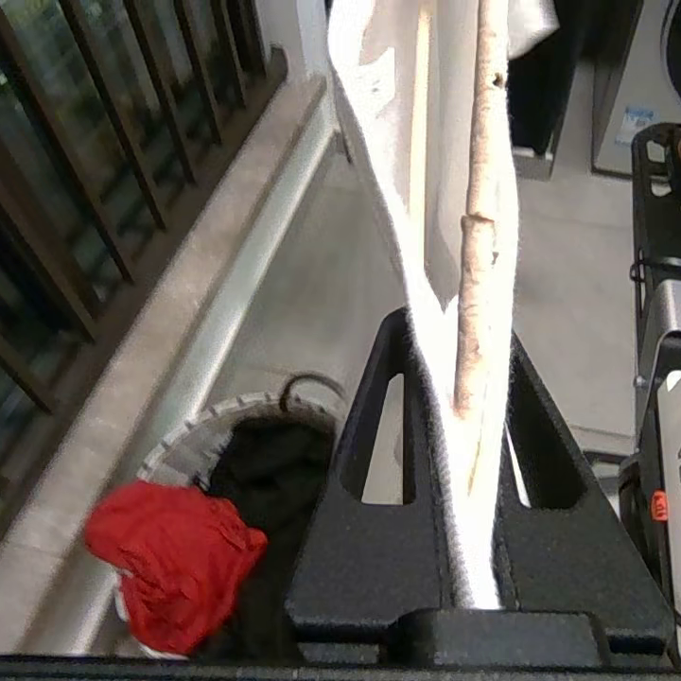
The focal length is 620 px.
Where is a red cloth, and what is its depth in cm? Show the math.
Position in the image: (166, 532)
Endpoints: (108, 497), (228, 614)
Size in the image = sqrt((228 - 108)^2 + (614 - 497)^2) = 168 px
Actual size ≈ 19.7 cm
Distance = focal length * actual size / size in the image = 620 * 19.7 / 168 = 72.7 cm
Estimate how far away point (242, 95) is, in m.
1.278
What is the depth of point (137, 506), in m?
0.720
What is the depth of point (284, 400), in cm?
83.1
